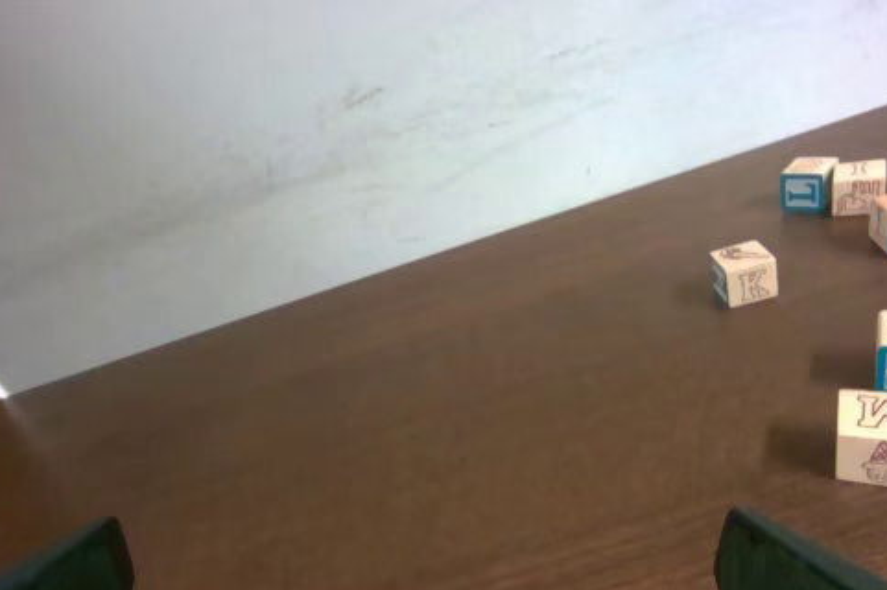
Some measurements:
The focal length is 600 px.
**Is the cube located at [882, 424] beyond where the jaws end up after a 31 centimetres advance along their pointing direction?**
Nope

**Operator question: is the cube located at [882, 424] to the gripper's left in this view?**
Nope

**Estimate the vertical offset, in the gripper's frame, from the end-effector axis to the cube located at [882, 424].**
Down by 7.1 centimetres

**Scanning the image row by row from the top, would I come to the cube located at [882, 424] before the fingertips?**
Yep

